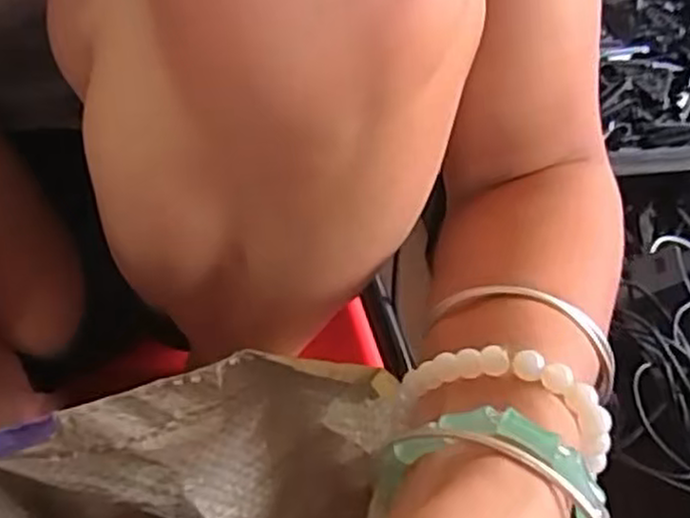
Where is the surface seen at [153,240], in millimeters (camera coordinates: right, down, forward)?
(-62, -6, 234)

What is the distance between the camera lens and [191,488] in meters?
0.268

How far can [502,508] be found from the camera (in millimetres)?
141

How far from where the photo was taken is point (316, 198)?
0.668 ft

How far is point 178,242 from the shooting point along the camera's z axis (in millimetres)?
233

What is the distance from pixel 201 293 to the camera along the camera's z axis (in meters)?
0.263

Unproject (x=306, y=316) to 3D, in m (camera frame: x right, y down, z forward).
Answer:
(-0.015, 0.021, 0.278)

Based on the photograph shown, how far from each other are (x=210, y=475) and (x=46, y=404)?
182 millimetres

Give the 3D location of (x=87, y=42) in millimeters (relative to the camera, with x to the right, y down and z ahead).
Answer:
(-72, -61, 199)

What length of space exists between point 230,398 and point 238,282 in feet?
0.155

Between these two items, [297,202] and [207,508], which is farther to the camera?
[207,508]

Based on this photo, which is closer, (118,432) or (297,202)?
(297,202)

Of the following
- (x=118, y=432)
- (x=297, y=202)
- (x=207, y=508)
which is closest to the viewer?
(x=297, y=202)

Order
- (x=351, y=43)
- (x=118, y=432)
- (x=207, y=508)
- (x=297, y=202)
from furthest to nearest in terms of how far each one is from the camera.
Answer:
(x=207, y=508), (x=118, y=432), (x=297, y=202), (x=351, y=43)

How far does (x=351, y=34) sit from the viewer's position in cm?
15.9

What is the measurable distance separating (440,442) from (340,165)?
7.3 cm

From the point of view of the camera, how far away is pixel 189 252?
0.778 feet

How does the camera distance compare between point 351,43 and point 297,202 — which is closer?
point 351,43

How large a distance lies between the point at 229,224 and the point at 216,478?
11.1cm

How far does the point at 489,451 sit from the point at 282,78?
3.61 inches

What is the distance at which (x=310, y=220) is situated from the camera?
0.216 m

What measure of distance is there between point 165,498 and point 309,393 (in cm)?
7.0

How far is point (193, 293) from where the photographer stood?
263 mm
